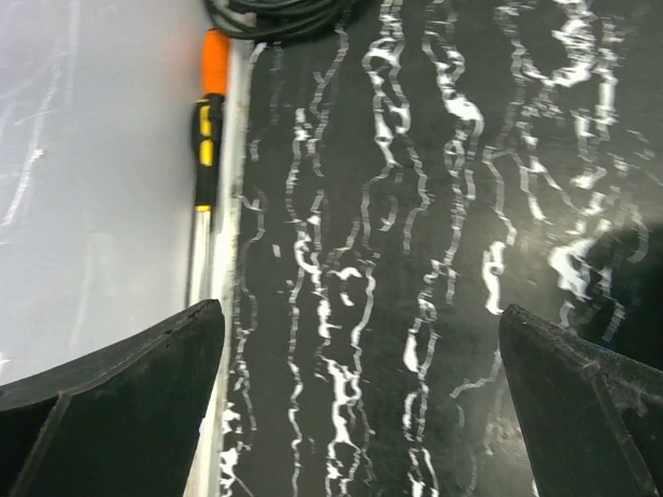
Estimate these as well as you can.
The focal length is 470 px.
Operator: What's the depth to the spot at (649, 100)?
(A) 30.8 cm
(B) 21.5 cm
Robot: A
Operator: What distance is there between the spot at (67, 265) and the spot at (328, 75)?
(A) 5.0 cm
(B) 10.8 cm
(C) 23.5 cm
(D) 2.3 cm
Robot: C
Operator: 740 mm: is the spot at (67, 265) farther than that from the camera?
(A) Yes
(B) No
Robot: B
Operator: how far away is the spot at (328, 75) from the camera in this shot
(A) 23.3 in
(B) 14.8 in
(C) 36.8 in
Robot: B
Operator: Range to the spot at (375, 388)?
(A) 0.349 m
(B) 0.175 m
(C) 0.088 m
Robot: A
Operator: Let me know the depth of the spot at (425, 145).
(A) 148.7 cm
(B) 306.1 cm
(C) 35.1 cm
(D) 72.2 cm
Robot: C
